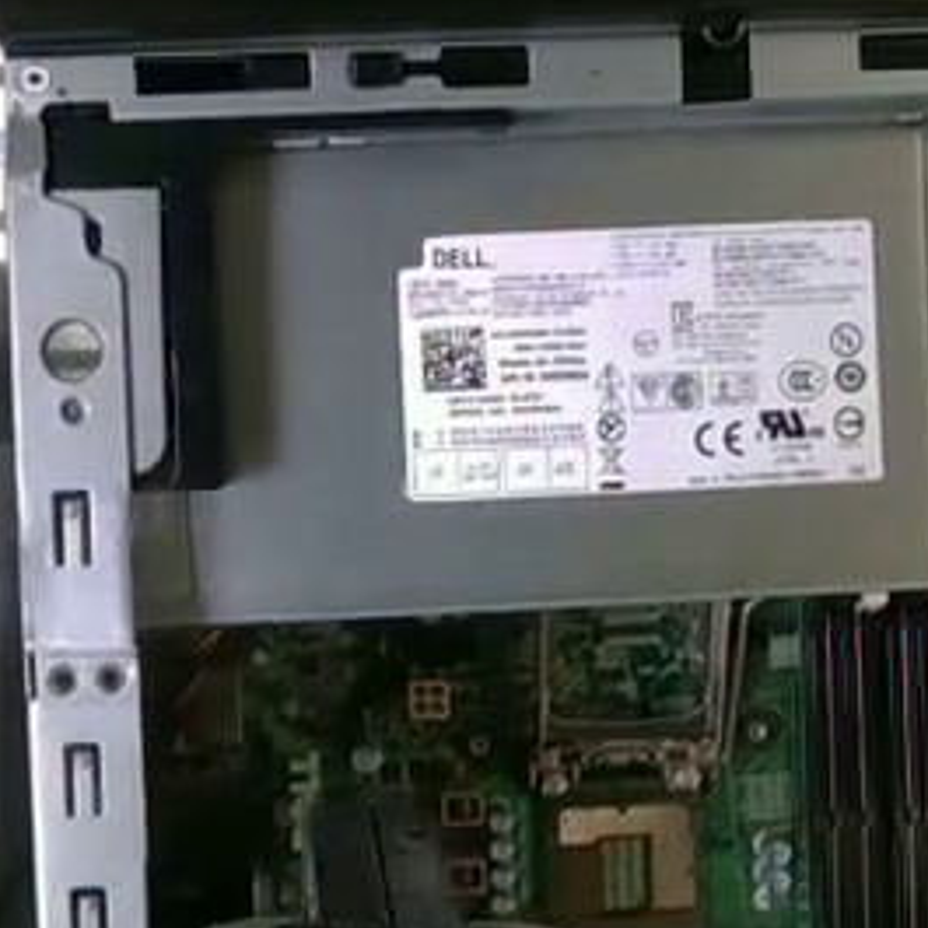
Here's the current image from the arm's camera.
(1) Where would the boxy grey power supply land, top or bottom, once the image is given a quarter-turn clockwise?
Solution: top
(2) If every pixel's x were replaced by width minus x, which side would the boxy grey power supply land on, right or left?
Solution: right
